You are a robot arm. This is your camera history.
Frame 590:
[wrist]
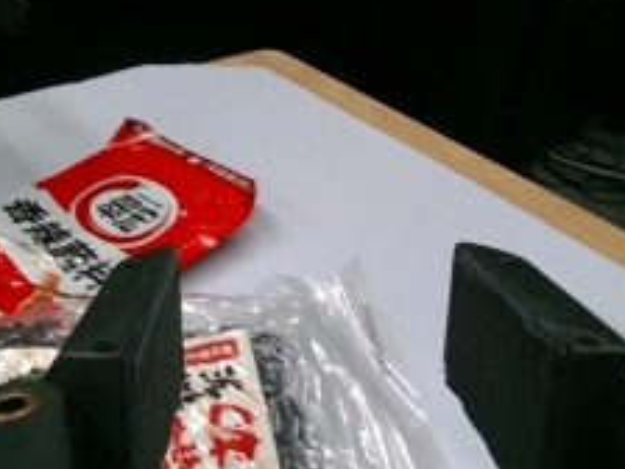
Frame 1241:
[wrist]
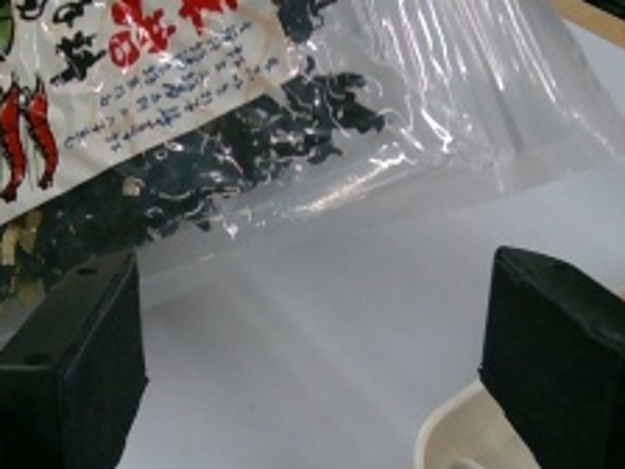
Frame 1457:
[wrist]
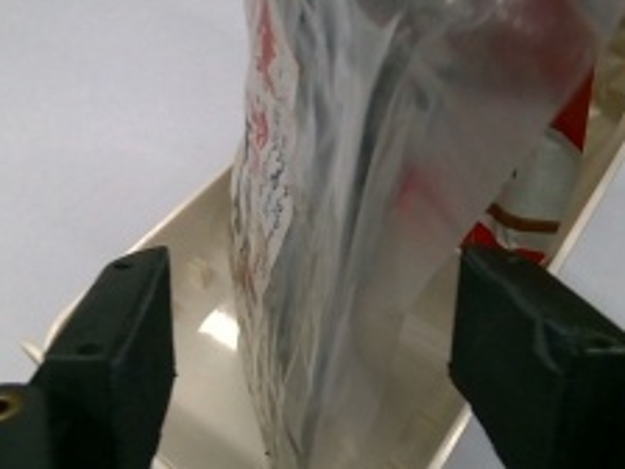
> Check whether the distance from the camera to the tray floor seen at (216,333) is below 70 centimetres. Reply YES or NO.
YES
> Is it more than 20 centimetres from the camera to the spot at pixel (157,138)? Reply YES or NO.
YES
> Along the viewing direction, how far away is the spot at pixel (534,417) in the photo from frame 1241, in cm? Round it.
The estimated depth of the spot at pixel (534,417) in the photo from frame 1241 from the camera is 9 centimetres.
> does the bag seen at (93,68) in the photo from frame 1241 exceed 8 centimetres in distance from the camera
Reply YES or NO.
YES
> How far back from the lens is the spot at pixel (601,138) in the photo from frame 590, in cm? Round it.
The spot at pixel (601,138) in the photo from frame 590 lies at roughly 214 centimetres from the camera.
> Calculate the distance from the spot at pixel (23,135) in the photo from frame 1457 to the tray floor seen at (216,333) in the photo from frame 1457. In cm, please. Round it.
The distance of the spot at pixel (23,135) in the photo from frame 1457 from the tray floor seen at (216,333) in the photo from frame 1457 is about 19 centimetres.
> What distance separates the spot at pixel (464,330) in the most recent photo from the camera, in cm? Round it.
In camera coordinates, the spot at pixel (464,330) in the most recent photo has a depth of 10 centimetres.
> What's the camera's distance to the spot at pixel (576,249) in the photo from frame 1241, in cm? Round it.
As far as I can tell, the spot at pixel (576,249) in the photo from frame 1241 is 31 centimetres from the camera.
